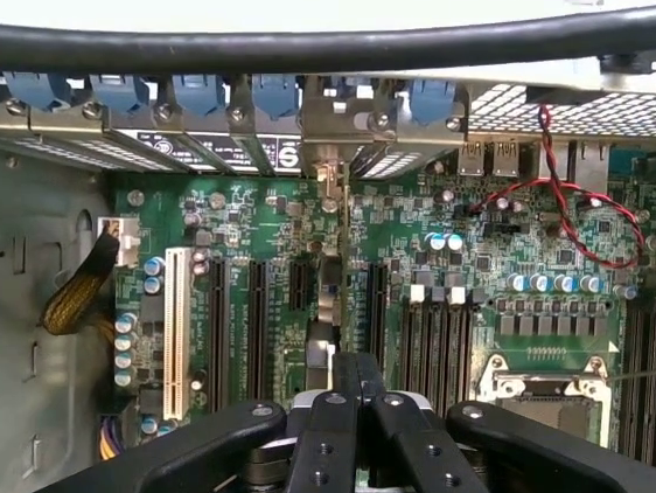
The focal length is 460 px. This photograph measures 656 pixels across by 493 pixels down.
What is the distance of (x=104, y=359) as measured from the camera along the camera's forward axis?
0.792 feet

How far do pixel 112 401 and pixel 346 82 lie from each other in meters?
0.20

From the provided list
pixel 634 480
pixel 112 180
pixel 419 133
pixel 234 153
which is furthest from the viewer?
pixel 112 180

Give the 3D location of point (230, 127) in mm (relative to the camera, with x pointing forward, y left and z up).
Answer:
(129, 28, 33)

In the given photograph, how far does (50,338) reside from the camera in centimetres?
19.2

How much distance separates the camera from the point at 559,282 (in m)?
0.24

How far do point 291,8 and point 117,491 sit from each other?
0.09m

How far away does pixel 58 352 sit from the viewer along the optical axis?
0.650 feet

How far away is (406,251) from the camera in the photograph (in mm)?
244

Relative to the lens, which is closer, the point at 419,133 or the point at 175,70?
the point at 175,70

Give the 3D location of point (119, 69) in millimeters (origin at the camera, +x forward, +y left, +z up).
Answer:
(82, 38, 32)

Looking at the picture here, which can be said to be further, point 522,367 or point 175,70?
point 522,367

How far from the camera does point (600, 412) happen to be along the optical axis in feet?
0.83

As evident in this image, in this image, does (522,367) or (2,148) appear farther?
(522,367)

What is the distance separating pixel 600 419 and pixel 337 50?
10.34 inches

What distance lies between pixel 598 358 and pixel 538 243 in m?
0.07

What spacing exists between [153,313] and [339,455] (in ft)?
0.57

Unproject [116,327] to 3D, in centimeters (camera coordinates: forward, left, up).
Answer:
(22.9, 10.7, -4.1)

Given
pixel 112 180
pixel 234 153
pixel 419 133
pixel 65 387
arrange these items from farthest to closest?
pixel 112 180
pixel 65 387
pixel 234 153
pixel 419 133

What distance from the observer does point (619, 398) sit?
10.05 inches

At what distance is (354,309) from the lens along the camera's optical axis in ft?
0.80

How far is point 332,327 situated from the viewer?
0.588ft

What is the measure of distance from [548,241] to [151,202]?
211 millimetres
